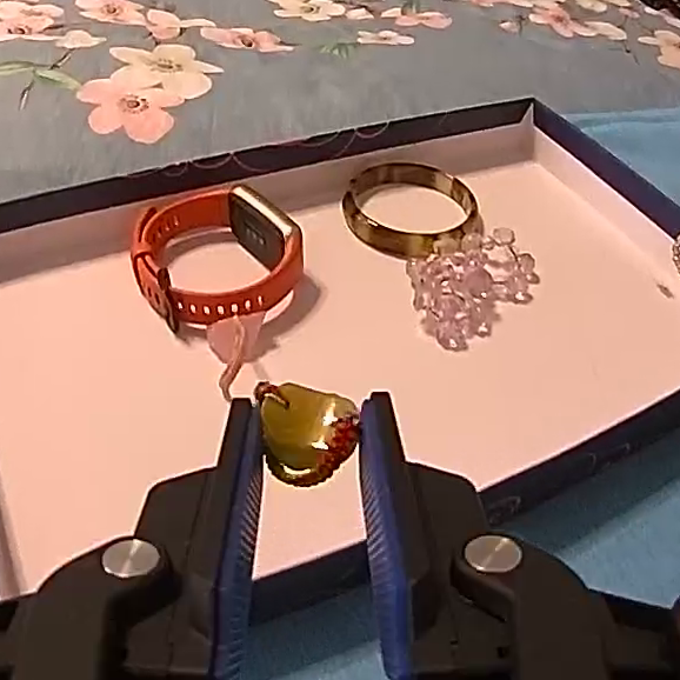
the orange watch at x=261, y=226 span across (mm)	65
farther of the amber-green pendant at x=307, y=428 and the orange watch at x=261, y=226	orange watch
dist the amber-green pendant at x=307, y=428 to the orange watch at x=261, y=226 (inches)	6.7
